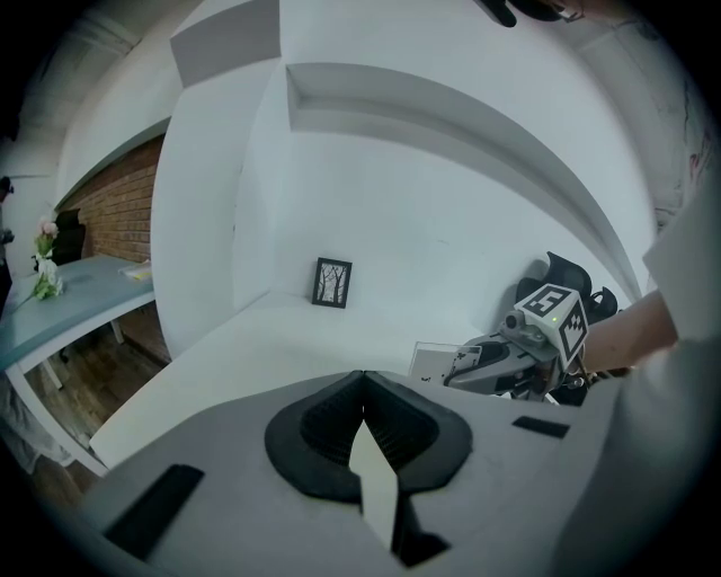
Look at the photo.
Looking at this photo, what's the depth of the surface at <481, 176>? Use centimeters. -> 47.7 cm
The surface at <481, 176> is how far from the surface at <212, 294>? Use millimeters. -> 913 mm
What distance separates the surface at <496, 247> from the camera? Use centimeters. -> 55.0 cm
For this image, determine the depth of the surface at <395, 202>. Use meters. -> 0.506 m
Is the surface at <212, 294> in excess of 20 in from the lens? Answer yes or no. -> no
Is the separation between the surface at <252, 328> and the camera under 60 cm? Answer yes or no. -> yes
